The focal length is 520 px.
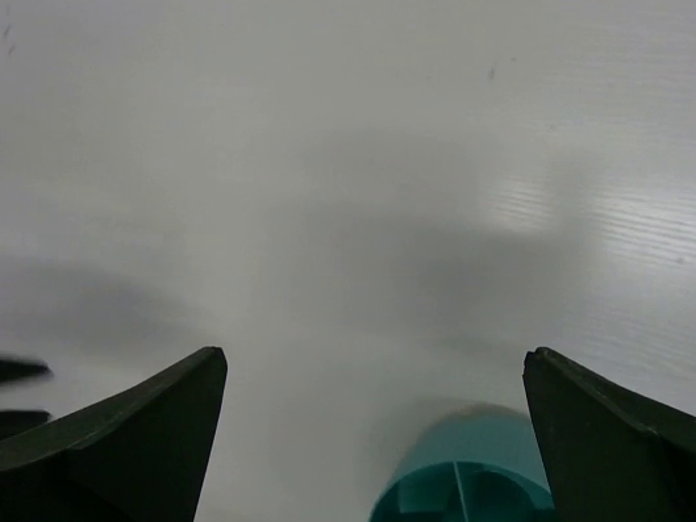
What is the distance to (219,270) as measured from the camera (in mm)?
465

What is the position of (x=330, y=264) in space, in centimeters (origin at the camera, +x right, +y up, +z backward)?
(-1.3, -0.3, -42.4)

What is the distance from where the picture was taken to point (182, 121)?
1.524 feet

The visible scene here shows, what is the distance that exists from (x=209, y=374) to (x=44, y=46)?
510 millimetres

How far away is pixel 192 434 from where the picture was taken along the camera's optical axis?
0.123 metres

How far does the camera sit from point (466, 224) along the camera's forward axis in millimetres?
379

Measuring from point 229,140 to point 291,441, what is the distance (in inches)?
10.48

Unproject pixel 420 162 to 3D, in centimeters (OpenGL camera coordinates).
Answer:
(5.4, 7.4, -38.8)

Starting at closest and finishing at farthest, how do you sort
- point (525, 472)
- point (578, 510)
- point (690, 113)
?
point (578, 510) → point (525, 472) → point (690, 113)

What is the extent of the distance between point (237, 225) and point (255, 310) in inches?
2.97

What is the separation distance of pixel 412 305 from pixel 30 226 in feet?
1.333

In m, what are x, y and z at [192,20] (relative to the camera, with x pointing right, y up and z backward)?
(-0.130, 0.202, -0.450)

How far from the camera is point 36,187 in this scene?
53.8 cm

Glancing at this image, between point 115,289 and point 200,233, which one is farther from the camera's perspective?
point 115,289

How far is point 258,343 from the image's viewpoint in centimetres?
45.8

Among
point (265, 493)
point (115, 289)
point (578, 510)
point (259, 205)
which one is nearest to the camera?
point (578, 510)

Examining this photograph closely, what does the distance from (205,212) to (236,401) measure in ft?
0.565

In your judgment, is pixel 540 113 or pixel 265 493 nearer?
pixel 540 113

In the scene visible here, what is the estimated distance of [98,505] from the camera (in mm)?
83

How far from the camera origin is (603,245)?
344mm

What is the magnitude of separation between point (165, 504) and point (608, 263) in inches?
12.80

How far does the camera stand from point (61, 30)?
1.657 feet

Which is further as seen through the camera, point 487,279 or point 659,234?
point 487,279
